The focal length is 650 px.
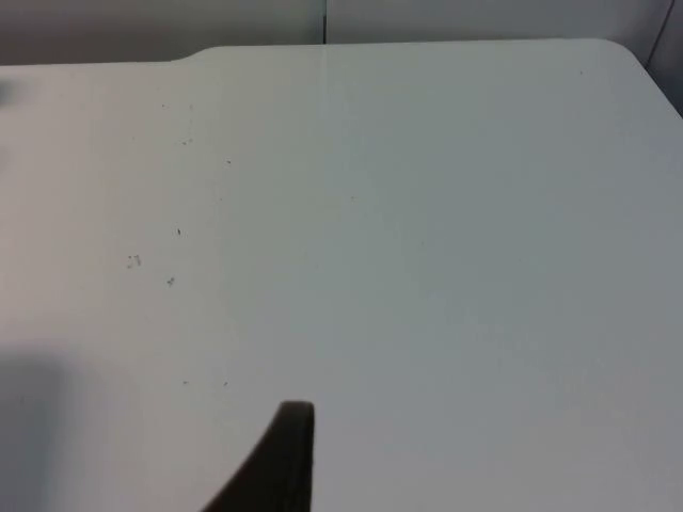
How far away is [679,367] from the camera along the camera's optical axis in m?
0.46

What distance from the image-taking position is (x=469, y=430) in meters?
0.42

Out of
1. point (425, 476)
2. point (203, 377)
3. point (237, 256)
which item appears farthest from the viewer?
point (237, 256)

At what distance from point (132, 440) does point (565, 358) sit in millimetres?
295

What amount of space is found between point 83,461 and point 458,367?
0.25m

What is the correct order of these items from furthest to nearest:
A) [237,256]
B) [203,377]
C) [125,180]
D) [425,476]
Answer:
[125,180] > [237,256] > [203,377] > [425,476]

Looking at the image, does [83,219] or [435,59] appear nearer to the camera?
[83,219]

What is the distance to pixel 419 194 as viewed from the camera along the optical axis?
1.886 ft

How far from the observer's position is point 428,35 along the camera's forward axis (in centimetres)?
77.5

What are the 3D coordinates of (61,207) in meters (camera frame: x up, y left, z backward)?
(0.057, 0.236, -0.555)

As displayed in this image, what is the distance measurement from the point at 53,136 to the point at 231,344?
307 millimetres

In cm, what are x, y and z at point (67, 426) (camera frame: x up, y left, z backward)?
(-9.7, 17.5, -42.1)

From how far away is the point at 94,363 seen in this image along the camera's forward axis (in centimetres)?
45.2

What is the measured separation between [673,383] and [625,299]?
0.08 metres

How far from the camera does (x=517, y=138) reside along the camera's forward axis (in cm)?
63.4

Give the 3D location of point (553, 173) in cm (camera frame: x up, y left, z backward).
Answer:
(9.3, -19.5, -59.8)

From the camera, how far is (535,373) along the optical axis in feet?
1.48

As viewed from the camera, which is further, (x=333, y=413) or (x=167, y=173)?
(x=167, y=173)

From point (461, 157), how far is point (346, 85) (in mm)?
159

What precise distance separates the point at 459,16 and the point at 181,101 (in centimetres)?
33.7

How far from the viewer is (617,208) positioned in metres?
0.57

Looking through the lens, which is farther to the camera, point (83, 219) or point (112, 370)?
point (83, 219)

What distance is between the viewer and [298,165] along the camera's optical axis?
599 millimetres
